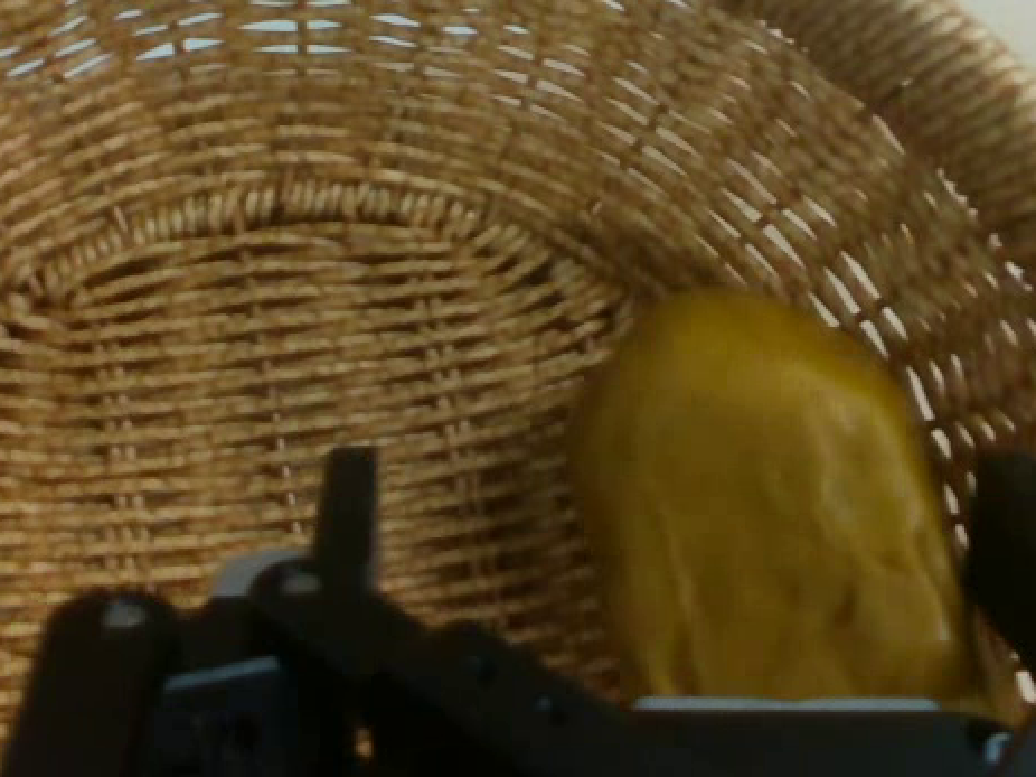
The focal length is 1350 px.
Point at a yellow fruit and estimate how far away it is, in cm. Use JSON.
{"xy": [766, 525], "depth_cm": 18.8}
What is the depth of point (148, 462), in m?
0.25
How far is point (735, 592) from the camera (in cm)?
18.7
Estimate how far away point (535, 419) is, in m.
0.25
